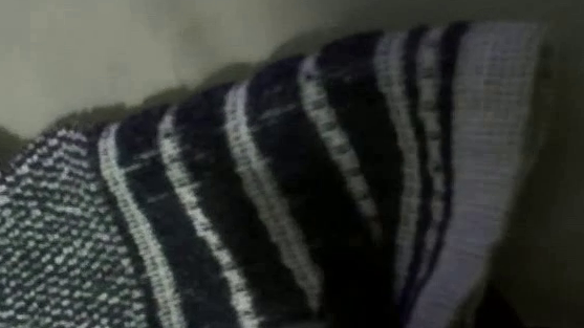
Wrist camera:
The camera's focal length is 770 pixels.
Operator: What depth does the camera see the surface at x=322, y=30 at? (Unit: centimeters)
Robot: approximately 18.7cm
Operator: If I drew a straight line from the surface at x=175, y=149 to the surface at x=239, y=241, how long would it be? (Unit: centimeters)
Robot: approximately 2.5cm
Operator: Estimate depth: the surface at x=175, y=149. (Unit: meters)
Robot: approximately 0.170m
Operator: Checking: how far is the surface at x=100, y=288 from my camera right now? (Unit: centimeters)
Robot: approximately 18.9cm
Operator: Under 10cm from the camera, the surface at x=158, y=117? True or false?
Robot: false
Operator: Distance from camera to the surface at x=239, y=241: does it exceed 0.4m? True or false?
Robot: false
